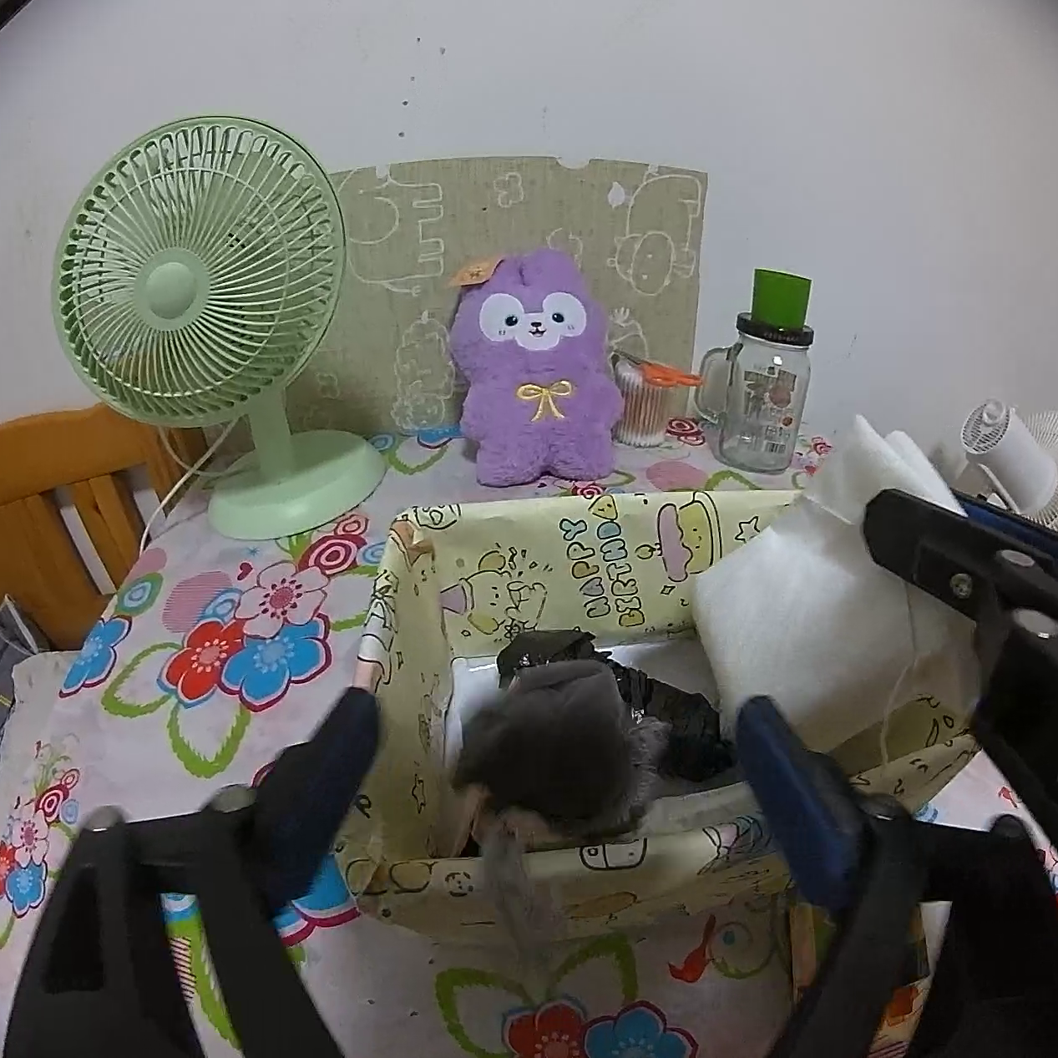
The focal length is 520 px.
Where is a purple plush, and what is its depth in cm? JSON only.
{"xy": [536, 373], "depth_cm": 39.3}
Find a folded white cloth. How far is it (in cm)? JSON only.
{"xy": [807, 615], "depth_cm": 13.6}
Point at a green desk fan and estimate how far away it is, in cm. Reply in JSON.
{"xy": [198, 306], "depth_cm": 22.2}
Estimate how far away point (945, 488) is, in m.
0.100
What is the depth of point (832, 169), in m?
0.395
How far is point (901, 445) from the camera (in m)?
0.112
